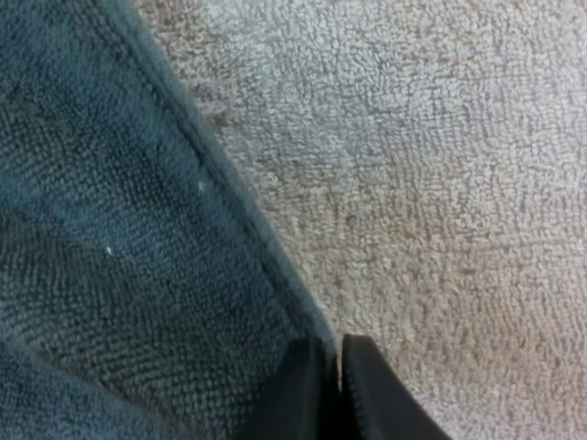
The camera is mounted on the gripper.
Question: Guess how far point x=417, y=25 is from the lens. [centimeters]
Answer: About 16.1cm from the camera.

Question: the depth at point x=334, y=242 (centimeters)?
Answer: That's 16.8cm.

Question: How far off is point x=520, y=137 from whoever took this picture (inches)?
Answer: Roughly 6.5in from the viewpoint.

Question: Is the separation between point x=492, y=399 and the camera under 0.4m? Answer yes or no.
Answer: Yes.

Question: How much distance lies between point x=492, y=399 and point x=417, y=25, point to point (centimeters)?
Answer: approx 11.7cm

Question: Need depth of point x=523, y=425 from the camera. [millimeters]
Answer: Maybe 179mm.

